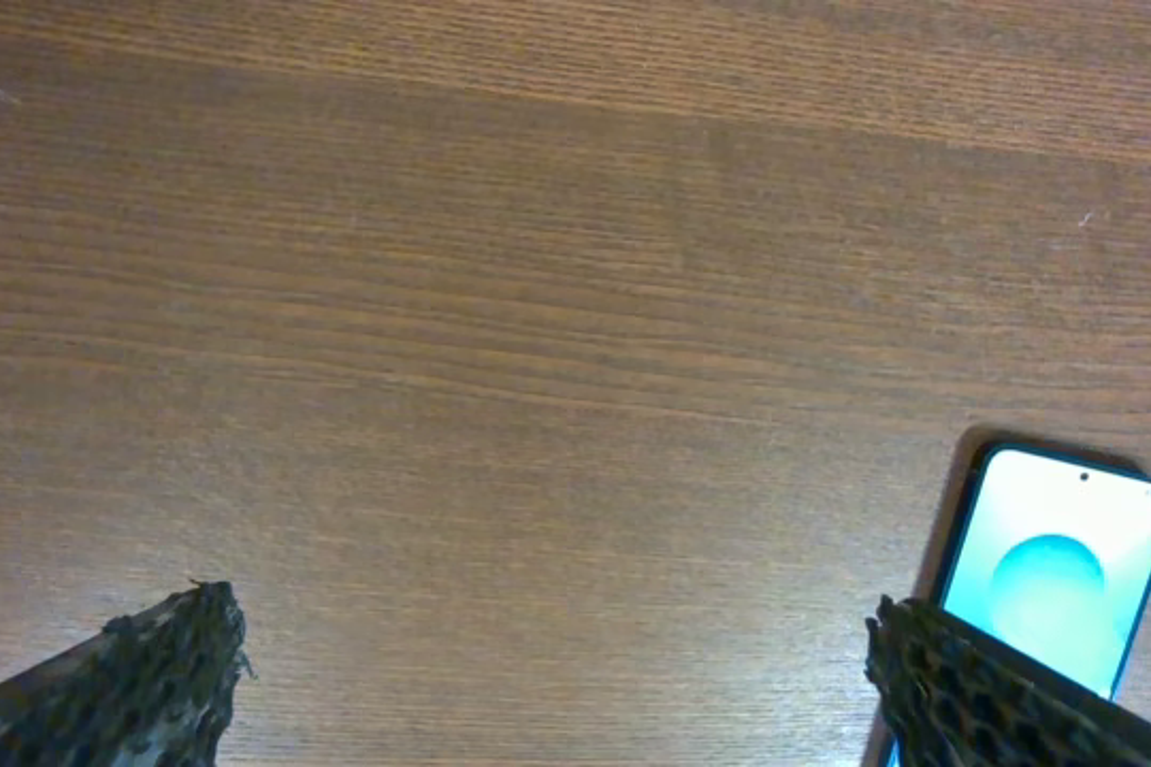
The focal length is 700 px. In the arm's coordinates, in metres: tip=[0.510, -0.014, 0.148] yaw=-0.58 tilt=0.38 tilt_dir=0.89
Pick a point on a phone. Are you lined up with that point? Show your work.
Phone: at (1062, 529)
Where the gripper would land: (546, 445)
Gap right in the picture ≈ 0.192 m
Gap up in the picture ≈ -0.031 m
Picture right, in the arm's axes = (cos(yaw), sin(yaw)) = (cos(-0.58), sin(-0.58)) = (0.836, -0.548)
Picture up, in the arm's axes = (-sin(yaw), cos(yaw)) = (0.548, 0.836)
Move = gap right × picture right + gap up × picture up = 0.192 × (0.836, -0.548) + (-0.031) × (0.548, 0.836) = (0.144, -0.131) m
Target = tip + move = (0.510, -0.014) + (0.144, -0.131) = (0.654, -0.145) m
Length of the move = √(0.144² + (-0.131)²) = 0.195 m
Lined up (within 0.02 m)? 0.195 ≥ 0.02, so no
